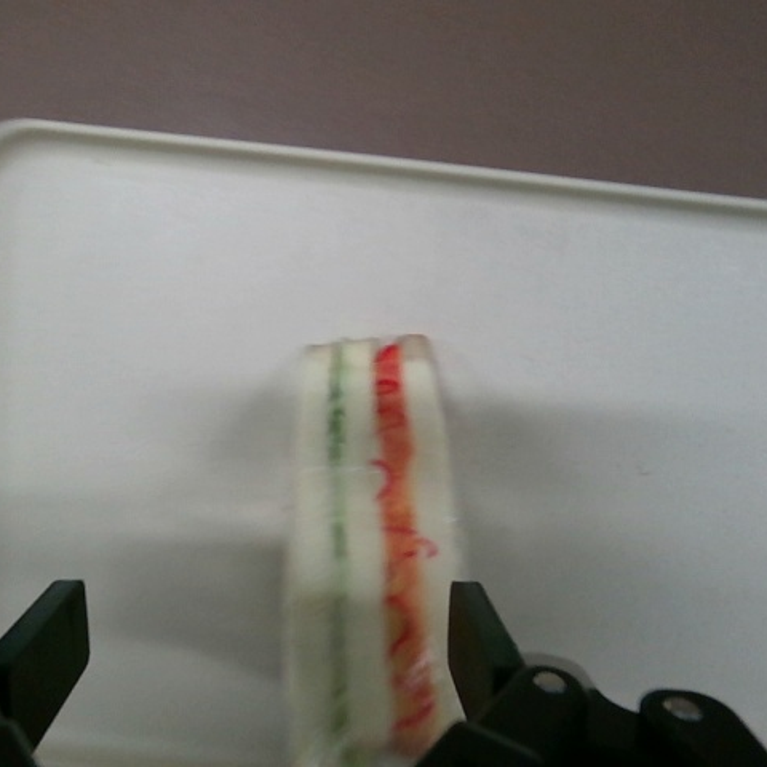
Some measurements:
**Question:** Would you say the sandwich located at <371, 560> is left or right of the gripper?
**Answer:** right

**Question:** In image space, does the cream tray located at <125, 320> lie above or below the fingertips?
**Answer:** above

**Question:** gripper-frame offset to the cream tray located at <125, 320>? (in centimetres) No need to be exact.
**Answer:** 6 centimetres left, 7 centimetres up, 9 centimetres forward

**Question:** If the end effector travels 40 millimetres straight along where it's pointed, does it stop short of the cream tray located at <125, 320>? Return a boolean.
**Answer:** true

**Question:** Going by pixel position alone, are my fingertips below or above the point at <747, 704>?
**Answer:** above

